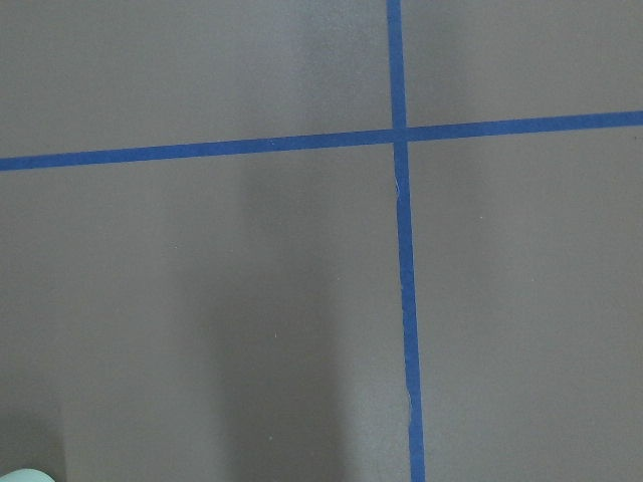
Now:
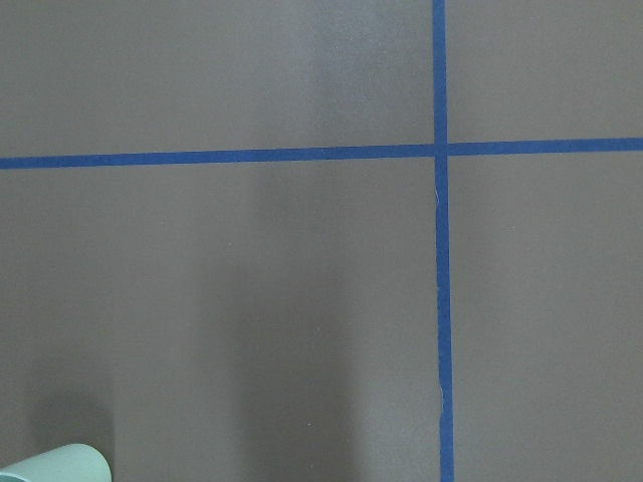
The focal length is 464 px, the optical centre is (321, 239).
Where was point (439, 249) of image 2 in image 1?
[402, 244]
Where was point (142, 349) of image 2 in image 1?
[88, 366]
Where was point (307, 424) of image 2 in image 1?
[268, 438]
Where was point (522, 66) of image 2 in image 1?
[486, 38]
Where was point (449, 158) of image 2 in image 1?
[409, 143]
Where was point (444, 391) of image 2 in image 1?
[412, 396]
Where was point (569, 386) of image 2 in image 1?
[545, 385]
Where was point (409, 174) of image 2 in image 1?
[366, 163]
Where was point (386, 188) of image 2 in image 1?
[342, 180]
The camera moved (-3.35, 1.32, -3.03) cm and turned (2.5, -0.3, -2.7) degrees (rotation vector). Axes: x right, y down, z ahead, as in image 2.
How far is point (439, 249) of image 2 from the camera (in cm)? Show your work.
Match in image 1: (402, 244)
Lens distortion: small
Corrected for the turn = (402, 244) rotated by (-2.5, 0.3, 2.7) degrees = (404, 268)
Parallax in x = 404 − 439 = -35 px
Pixels from centre = 404 − 321 = 83 px
Depth = (focal length × move right − pixels from centre × move ahead) / parallax = (464 × (-3.35) − 83 × (-3.03)) / (-35) = (-1554.4 − (-251.49)) / (-35) = -1302.91 / (-35) = 37.2 cm
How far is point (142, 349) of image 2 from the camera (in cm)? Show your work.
Match in image 1: (88, 366)
Lens distortion: small
Corrected for the turn = (88, 366) rotated by (-2.5, 0.3, 2.7) degrees = (82, 376)
Parallax in x = 82 − 142 = -60 px
Pixels from centre = 82 − 321 = -239 px
Depth = (focal length × move right − pixels from centre × move ahead) / parallax = (464 × (-3.35) − (-239) × (-3.03)) / (-60) = (-1554.4 − 724.17) / (-60) = -2278.57 / (-60) = 38.0 cm
